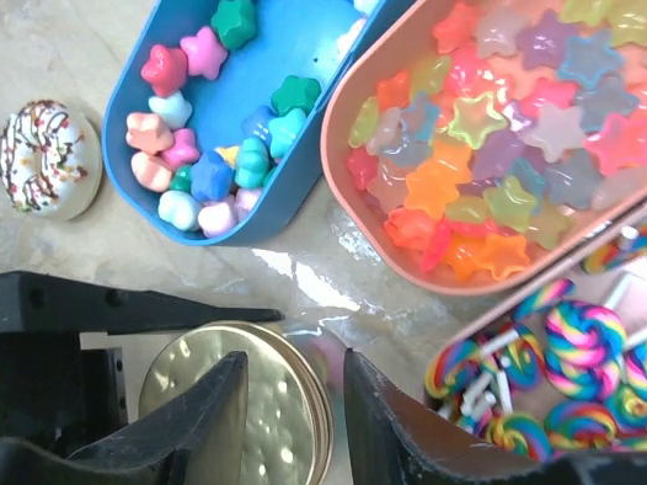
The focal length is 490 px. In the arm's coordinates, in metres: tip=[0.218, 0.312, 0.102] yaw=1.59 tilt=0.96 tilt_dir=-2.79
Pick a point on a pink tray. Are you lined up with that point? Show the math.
Pink tray: at (406, 42)
Going straight down, the gripper lands at: (373, 342)
Gap right in the picture: about 0.024 m
Gap up in the picture: about 0.119 m
Picture right, in the arm's axes = (cos(yaw), sin(yaw)) = (cos(1.59), sin(1.59)) = (-0.019, 1.000)
Picture up, in the arm's axes = (-sin(yaw), cos(yaw)) = (-1.000, -0.019)
Move = gap right * picture right + gap up * picture up = 0.024 * (-0.019, 1.000) + 0.119 * (-1.000, -0.019) = (-0.119, 0.022) m
Goal = tip + move = (0.218, 0.312) + (-0.119, 0.022) = (0.099, 0.334) m
Distance to move = sqrt((-0.119)^2 + 0.022^2) = 0.121 m
Lined up (within 0.02 m)? 0.121 >= 0.02, so no
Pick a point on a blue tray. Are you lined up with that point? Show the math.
Blue tray: at (300, 31)
Going straight down, the gripper lands at: (373, 342)
Gap right in the picture: about -0.030 m
Gap up in the picture: about 0.148 m
Picture right, in the arm's axes = (cos(yaw), sin(yaw)) = (cos(1.59), sin(1.59)) = (-0.019, 1.000)
Picture up, in the arm's axes = (-sin(yaw), cos(yaw)) = (-1.000, -0.019)
Move = gap right * picture right + gap up * picture up = -0.030 * (-0.019, 1.000) + 0.148 * (-1.000, -0.019) = (-0.147, -0.033) m
Goal = tip + move = (0.218, 0.312) + (-0.147, -0.033) = (0.071, 0.279) m
Distance to move = sqrt((-0.147)^2 + (-0.033)^2) = 0.151 m
Lined up (within 0.02 m)? 0.151 >= 0.02, so no
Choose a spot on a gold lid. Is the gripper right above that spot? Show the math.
Gold lid: at (281, 437)
Going straight down, the gripper lands at: (373, 342)
Gap right in the picture: about -0.016 m
Gap up in the picture: about -0.031 m
Picture right, in the arm's axes = (cos(yaw), sin(yaw)) = (cos(1.59), sin(1.59)) = (-0.019, 1.000)
Picture up, in the arm's axes = (-sin(yaw), cos(yaw)) = (-1.000, -0.019)
Move = gap right * picture right + gap up * picture up = -0.016 * (-0.019, 1.000) + (-0.031) * (-1.000, -0.019) = (0.031, -0.015) m
Goal = tip + move = (0.218, 0.312) + (0.031, -0.015) = (0.249, 0.297) m
Distance to move = sqrt(0.031^2 + (-0.015)^2) = 0.034 m
Lined up (within 0.02 m)? 0.034 >= 0.02, so no
